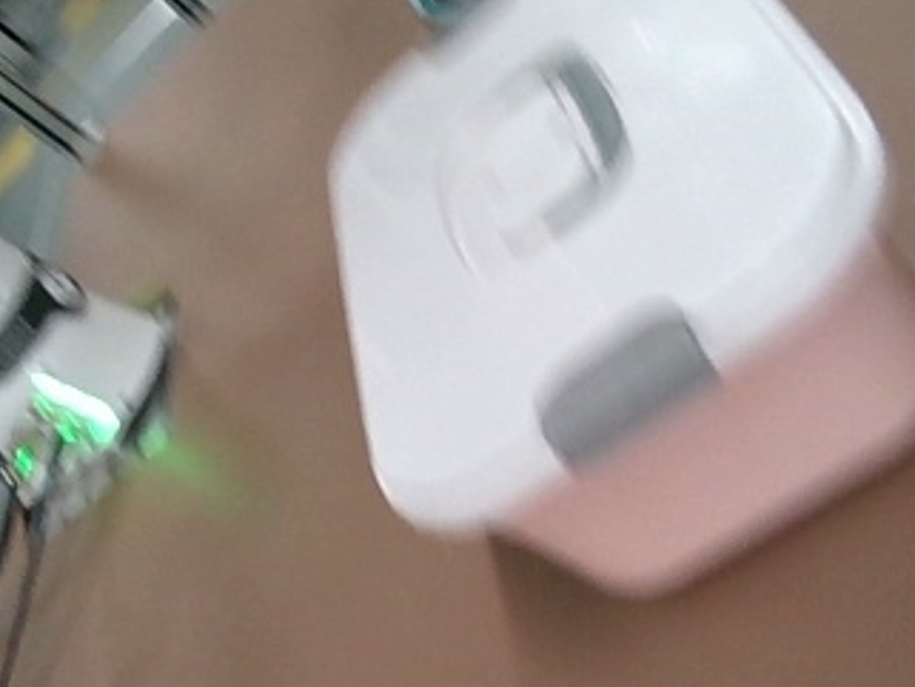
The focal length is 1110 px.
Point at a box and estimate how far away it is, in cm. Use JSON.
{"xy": [614, 317], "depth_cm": 41.8}
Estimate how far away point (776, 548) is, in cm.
50.2
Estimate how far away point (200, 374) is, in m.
0.987
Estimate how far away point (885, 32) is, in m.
0.606
